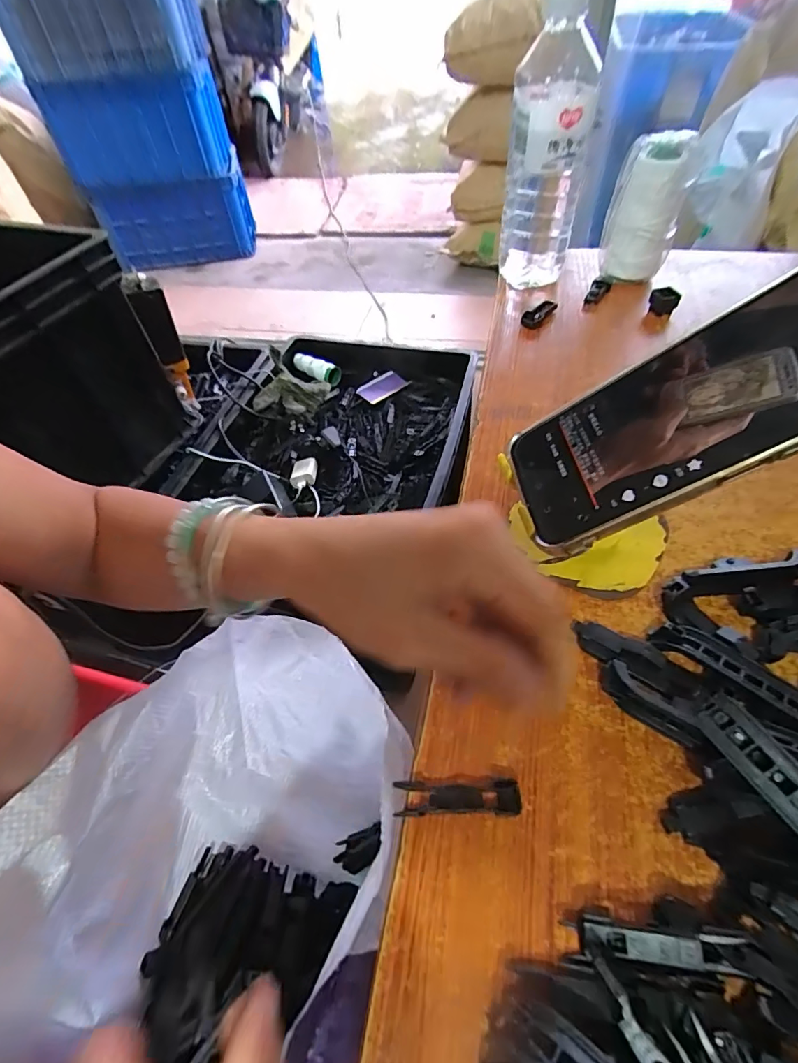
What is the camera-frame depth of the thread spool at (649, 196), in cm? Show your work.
Edges: (667, 130), (624, 283)
True span across the view ≈ 15.4 cm
Span in the image = √((667 − 624)² + (283 − 130)²) = 159 px
Focal length ≈ 480 px
Depth = focal length × true span ÷ span in the image = 480 × 15.4 ÷ 159 = 46.5 cm
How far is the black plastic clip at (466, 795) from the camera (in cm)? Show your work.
Edges: (394, 788), (520, 788)
True span across the view ≈ 5.6 cm
Span in the image = 520 − 394 = 126 px
Depth = focal length × true span ÷ span in the image = 480 × 5.6 ÷ 126 = 21.3 cm
